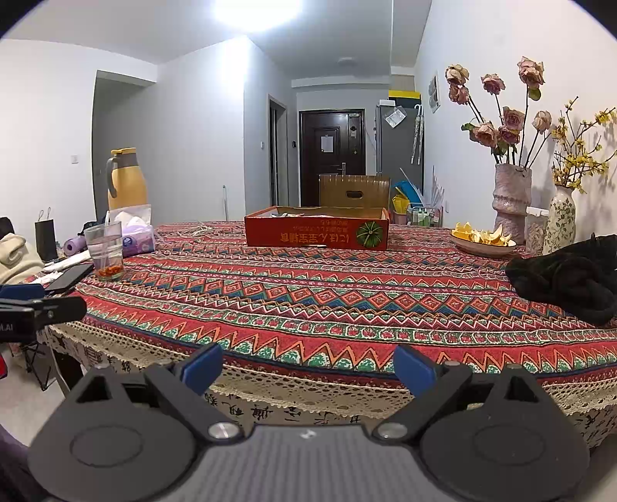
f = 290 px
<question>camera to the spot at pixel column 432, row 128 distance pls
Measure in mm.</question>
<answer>2308 millimetres</answer>
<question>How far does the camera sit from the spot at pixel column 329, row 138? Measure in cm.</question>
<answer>461.5 centimetres</answer>
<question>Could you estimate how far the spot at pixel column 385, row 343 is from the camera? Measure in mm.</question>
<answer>273 millimetres</answer>
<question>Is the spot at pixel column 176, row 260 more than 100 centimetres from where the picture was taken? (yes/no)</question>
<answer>no</answer>
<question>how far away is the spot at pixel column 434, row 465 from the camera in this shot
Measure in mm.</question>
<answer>42 millimetres</answer>
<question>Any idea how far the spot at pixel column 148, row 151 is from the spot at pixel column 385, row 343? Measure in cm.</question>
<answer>394.3 centimetres</answer>
